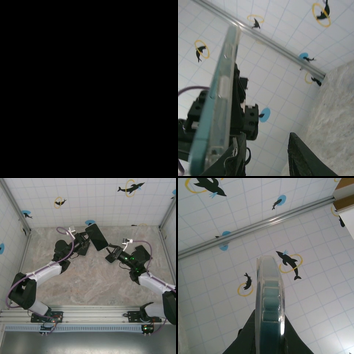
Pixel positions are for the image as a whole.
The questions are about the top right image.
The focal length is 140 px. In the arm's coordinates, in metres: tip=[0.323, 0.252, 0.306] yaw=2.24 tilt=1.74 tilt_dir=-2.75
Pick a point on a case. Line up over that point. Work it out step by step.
Case: at (219, 99)
Going straight down, the gripper lands at: (268, 140)
Gap right in the image ~ 0.010 m, ignoring height (the point only appears left of the landing spot because of the viewpoint)
Gap up in the image ~ -0.002 m
Image right, in the arm's axes = (cos(yaw), sin(yaw)) = (cos(2.24), sin(2.24)) = (-0.620, 0.784)
Image up, in the arm's axes = (-sin(yaw), cos(yaw)) = (-0.784, -0.620)
Move = gap right * image right + gap up * image up = 0.010 * (-0.620, 0.784) + (-0.002) * (-0.784, -0.620) = (-0.005, 0.009) m
Goal = tip + move = (0.323, 0.252) + (-0.005, 0.009) = (0.318, 0.261) m
Distance to move = sqrt((-0.005)**2 + 0.009**2) = 0.010 m
Lined up before the move (within 0.02 m)? 0.010 < 0.02, so yes
